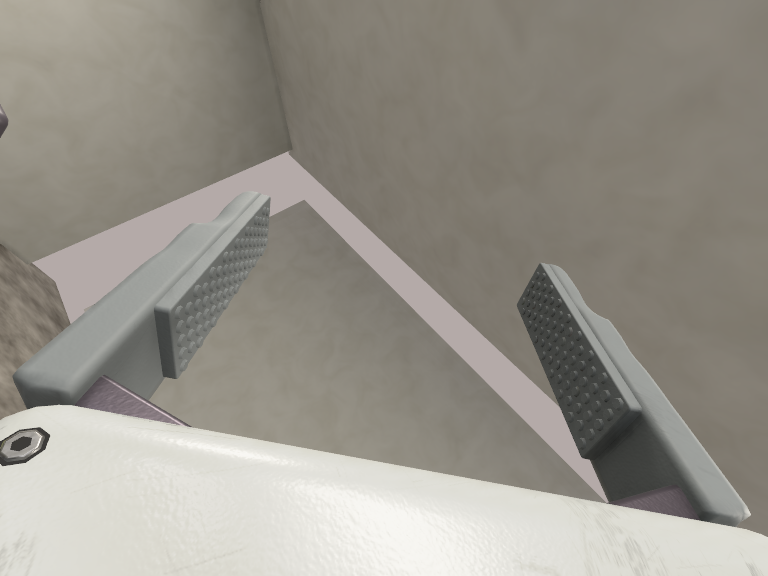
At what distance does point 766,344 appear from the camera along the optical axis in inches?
73.64

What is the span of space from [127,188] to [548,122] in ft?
15.478

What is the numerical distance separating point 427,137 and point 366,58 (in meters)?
0.885

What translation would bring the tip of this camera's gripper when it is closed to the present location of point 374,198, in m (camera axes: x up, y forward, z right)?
(1.049, 4.236, -0.120)

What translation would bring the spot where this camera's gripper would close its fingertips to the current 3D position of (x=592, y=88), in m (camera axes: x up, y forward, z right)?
(1.009, 1.745, 1.060)

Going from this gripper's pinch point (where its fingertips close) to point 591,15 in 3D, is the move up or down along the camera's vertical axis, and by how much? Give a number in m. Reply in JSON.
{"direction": "up", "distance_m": 1.265}

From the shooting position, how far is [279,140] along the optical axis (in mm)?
5399

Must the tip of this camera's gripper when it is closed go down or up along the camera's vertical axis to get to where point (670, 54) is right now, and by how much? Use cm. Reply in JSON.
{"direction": "up", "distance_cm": 98.6}

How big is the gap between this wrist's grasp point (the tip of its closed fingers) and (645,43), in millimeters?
2154

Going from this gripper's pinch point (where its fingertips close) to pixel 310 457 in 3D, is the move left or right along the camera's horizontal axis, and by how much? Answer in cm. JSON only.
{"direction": "left", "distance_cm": 1.6}

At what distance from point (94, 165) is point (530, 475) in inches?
231.88

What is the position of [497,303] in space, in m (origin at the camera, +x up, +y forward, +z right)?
(-0.148, 3.521, 1.083)

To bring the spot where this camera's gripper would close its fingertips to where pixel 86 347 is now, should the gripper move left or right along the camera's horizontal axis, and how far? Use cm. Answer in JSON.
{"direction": "left", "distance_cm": 5.9}

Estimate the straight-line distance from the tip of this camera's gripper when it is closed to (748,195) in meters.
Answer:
2.204

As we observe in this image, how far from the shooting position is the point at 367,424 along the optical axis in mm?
4279

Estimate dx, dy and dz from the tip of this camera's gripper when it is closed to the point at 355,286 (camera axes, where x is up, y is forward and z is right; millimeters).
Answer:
(9, 5254, -424)

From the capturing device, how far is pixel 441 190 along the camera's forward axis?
3.300m

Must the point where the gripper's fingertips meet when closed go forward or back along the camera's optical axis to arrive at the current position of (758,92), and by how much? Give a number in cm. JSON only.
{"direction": "forward", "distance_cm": 128.7}

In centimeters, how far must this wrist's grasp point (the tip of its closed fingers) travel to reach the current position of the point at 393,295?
516.8

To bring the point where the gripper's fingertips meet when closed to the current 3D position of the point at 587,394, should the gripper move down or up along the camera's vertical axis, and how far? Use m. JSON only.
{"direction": "down", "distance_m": 0.042}
